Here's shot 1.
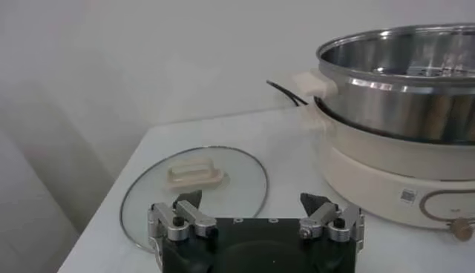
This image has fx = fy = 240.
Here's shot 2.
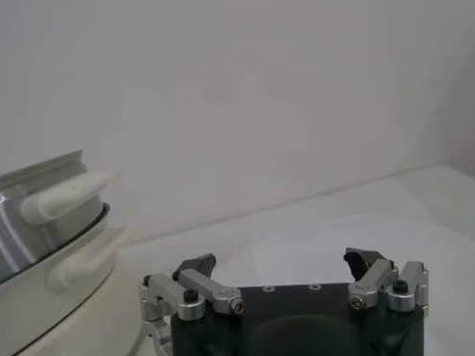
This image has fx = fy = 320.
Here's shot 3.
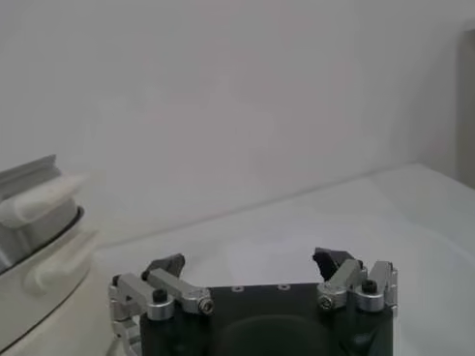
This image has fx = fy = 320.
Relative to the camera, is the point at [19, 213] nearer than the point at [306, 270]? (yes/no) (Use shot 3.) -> yes
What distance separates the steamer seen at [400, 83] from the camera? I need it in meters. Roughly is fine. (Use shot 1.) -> 0.24
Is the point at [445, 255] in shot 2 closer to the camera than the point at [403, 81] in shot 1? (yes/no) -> no
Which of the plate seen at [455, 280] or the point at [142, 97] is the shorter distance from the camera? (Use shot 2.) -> plate seen at [455, 280]
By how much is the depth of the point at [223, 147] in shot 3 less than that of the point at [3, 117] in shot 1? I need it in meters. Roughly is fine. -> 0.12
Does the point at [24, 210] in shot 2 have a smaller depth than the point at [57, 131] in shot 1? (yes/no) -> yes
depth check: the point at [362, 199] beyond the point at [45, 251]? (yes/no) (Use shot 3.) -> yes
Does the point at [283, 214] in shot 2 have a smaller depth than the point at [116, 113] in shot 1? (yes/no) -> yes
